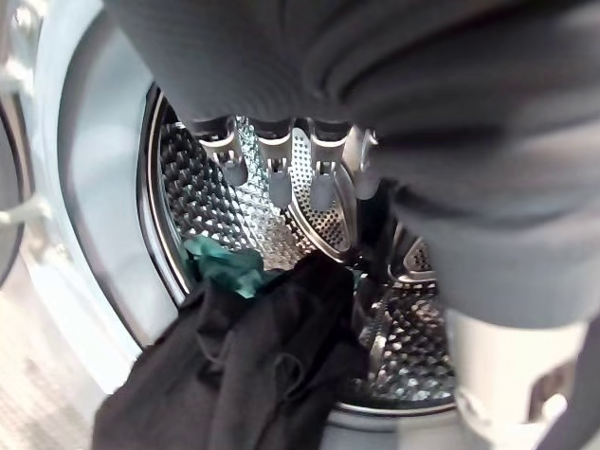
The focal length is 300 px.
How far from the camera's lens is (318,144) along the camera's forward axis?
121mm

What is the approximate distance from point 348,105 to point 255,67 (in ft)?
0.073

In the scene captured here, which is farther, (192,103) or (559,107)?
(192,103)

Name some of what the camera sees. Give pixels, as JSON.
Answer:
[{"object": "dark ribbed cover", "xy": [397, 83]}]

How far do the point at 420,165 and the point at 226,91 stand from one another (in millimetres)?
51

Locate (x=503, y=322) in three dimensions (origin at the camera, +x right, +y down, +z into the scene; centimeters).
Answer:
(4.6, 2.2, 6.5)

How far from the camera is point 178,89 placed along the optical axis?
0.261 ft

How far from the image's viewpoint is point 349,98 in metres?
0.065

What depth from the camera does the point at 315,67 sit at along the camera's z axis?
64mm

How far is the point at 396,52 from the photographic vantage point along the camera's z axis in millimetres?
52

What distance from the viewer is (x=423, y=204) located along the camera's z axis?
0.064 metres

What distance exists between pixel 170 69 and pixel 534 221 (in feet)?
0.275

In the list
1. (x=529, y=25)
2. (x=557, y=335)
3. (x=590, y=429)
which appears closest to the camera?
(x=529, y=25)

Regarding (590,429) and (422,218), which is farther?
(590,429)

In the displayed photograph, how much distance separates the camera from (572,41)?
41 mm

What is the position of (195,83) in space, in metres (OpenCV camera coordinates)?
(-0.026, -0.035, 0.077)

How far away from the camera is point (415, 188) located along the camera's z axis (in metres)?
0.064
